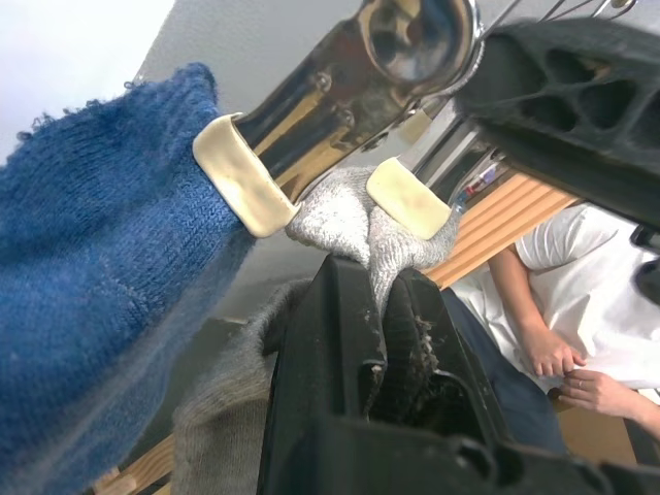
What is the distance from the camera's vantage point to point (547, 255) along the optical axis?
84.6cm

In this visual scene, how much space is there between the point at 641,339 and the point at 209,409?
0.97m

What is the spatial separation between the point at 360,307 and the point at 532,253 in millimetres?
896

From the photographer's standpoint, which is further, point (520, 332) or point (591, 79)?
point (520, 332)

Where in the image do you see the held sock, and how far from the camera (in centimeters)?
[347,218], 9.1 centimeters

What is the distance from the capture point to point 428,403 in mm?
65

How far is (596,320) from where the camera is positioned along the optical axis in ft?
2.67

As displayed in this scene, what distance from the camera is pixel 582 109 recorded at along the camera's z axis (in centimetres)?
7.0

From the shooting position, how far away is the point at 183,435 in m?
0.09

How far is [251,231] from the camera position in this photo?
0.09m

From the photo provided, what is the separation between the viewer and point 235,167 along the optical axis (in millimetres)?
79

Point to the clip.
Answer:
[340, 83]

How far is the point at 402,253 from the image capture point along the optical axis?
8.9cm

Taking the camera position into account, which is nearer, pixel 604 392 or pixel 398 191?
pixel 398 191

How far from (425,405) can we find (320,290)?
2.8 centimetres

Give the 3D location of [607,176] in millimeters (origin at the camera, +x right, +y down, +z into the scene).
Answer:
(48, -12, 69)

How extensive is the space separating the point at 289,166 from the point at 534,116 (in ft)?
0.15

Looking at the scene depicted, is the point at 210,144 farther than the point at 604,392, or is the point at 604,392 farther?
the point at 604,392

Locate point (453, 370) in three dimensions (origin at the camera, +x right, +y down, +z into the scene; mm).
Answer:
(20, 19, 63)
